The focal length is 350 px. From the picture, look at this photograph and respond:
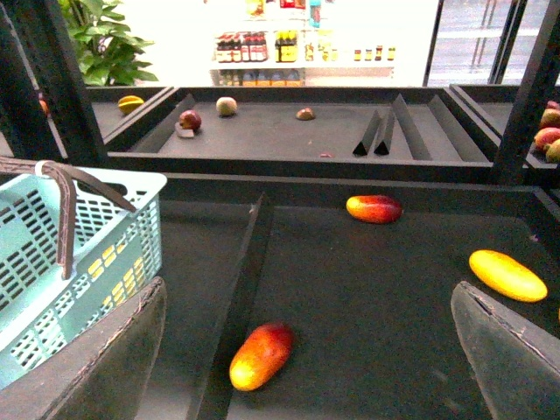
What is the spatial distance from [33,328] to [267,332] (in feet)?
0.961

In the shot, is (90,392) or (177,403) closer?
(90,392)

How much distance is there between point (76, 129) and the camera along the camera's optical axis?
91.5 cm

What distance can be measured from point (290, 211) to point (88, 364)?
80.4 centimetres

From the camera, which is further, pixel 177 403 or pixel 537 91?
pixel 537 91

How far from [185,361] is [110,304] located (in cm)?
14.2

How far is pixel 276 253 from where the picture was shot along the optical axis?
73.8cm

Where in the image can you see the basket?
(52, 237)

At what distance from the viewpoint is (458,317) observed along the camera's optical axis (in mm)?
98

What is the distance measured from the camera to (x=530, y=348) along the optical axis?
73 mm

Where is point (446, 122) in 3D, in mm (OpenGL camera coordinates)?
(613, 336, -1276)

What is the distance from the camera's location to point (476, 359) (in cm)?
8.9

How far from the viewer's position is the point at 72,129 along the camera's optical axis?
2.988 ft

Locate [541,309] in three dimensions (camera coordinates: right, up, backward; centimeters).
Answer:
(44.3, -16.2, -58.6)

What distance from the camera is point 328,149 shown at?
3.898ft

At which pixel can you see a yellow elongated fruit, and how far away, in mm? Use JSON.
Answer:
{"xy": [507, 276], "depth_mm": 596}

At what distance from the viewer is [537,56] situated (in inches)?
26.53

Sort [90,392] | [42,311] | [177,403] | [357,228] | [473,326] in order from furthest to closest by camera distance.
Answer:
[357,228], [177,403], [42,311], [473,326], [90,392]

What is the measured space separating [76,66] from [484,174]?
1.070m
